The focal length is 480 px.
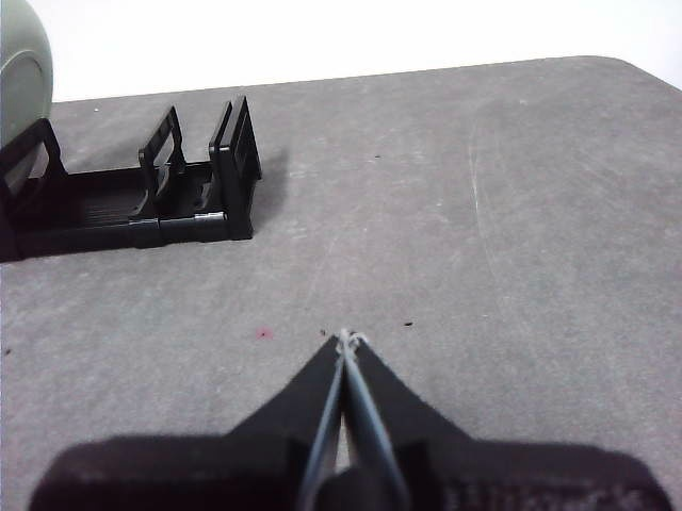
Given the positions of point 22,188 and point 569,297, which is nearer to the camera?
point 569,297

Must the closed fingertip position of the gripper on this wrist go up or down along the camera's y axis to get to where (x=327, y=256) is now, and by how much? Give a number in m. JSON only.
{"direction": "up", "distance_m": 0.024}

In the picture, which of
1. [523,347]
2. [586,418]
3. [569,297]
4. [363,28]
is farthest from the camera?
[363,28]

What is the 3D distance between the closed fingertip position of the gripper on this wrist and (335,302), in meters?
0.181

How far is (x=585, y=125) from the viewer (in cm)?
51.2

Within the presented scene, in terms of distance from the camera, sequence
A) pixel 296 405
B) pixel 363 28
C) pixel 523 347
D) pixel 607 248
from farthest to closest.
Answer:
1. pixel 363 28
2. pixel 607 248
3. pixel 523 347
4. pixel 296 405

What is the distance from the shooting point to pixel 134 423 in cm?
24.9

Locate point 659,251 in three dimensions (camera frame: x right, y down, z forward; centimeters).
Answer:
(21.2, -0.1, 33.1)

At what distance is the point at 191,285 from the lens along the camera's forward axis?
33.9 cm

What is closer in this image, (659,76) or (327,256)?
(327,256)

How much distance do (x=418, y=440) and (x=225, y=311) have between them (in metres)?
0.254

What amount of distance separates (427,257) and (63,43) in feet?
2.081

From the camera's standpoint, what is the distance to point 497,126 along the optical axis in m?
0.528

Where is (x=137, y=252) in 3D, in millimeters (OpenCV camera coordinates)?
(-166, -1, 378)

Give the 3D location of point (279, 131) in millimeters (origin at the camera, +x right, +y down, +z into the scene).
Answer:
(-82, -144, 565)

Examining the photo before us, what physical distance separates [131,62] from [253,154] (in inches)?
14.80

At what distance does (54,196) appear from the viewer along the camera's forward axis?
17.29 inches

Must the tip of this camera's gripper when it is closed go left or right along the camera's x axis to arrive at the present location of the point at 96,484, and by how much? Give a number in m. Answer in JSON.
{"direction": "left", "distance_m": 0.027}

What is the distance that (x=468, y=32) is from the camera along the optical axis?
27.16 inches

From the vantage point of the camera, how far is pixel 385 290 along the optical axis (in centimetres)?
32.1

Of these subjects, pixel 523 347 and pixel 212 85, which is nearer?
pixel 523 347

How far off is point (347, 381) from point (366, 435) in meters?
0.019

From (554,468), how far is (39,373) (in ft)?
1.010

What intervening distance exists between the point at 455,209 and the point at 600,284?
0.128 m

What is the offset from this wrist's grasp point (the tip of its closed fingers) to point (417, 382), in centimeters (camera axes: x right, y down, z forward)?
(3.6, 4.3, 12.4)

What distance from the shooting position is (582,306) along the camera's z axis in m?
0.295

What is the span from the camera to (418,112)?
58.3 cm
